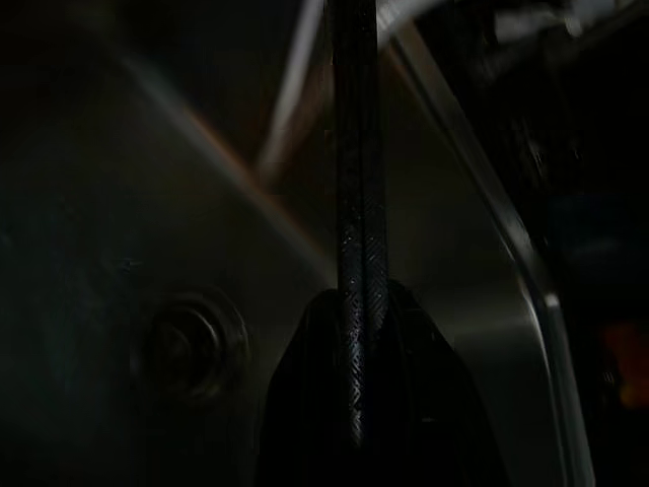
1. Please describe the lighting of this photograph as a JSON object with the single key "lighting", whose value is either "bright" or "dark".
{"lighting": "dark"}
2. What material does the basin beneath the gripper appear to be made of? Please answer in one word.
Metal
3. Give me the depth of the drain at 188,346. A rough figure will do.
326 mm.
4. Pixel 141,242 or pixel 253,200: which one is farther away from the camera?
Pixel 253,200.
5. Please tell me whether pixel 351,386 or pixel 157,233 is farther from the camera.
Pixel 157,233.
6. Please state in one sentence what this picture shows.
The picture shows a dimly lit view of dark, textured gripper fingers above what appears to be a metal sink with a round drain.
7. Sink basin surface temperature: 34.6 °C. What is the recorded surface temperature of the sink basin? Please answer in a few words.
34.6 °C
